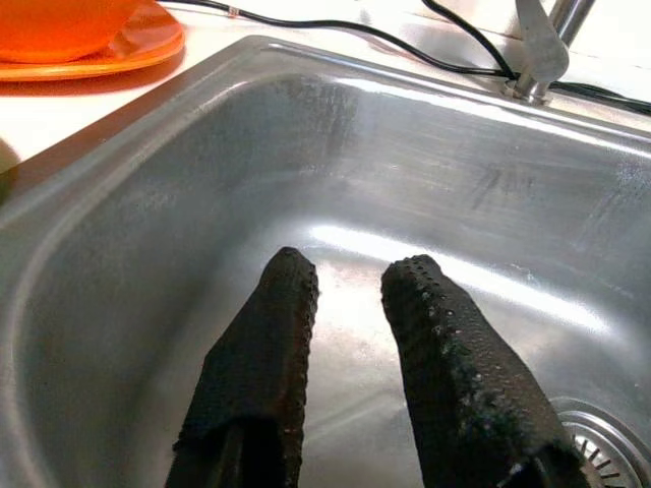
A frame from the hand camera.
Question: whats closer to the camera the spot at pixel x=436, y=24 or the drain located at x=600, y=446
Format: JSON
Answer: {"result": "drain located at x=600, y=446"}

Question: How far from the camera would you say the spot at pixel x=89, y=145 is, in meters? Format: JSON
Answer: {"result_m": 0.20}

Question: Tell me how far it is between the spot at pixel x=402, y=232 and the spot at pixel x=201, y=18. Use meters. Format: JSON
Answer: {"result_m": 0.29}

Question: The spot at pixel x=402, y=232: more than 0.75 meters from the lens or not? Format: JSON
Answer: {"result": false}

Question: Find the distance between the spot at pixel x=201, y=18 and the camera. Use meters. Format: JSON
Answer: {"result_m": 0.39}

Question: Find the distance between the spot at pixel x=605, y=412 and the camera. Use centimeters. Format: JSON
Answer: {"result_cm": 36}

